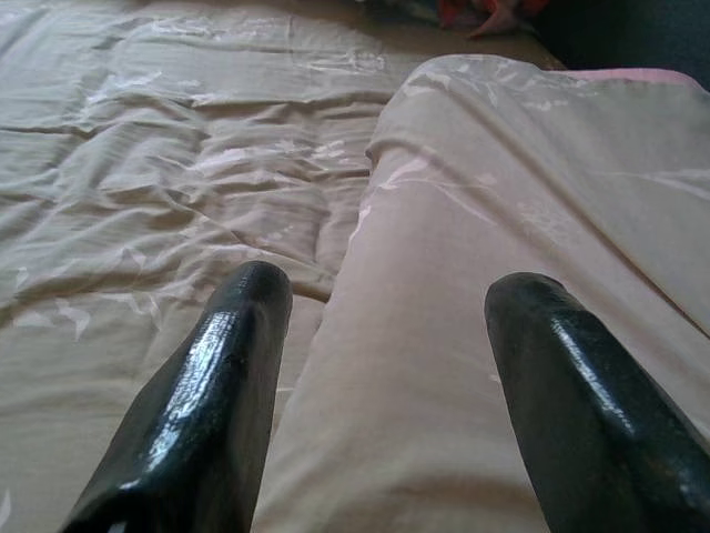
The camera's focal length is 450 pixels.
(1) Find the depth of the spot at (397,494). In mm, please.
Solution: 190 mm
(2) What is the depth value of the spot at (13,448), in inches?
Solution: 11.1 in
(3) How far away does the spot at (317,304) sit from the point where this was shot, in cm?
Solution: 39.2 cm
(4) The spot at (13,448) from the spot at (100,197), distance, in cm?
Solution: 25.9 cm
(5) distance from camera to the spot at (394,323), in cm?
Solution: 25.7 cm
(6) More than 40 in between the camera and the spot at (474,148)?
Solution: no
